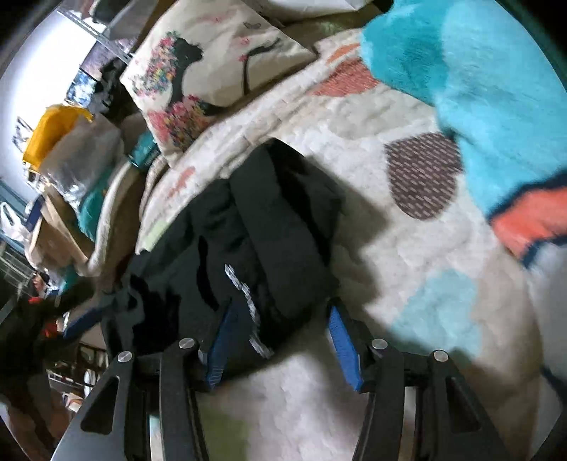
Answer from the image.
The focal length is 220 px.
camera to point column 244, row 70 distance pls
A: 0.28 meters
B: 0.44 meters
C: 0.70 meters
A: 0.28 meters

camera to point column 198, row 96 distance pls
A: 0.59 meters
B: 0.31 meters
B: 0.31 meters

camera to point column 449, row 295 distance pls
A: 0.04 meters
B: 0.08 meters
B: 0.08 meters

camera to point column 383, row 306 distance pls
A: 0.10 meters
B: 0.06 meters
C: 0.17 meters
A: 0.10 meters

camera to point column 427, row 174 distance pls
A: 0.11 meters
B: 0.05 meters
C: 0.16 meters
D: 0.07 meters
A: 0.11 meters

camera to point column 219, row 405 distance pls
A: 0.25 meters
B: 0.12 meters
B: 0.12 meters

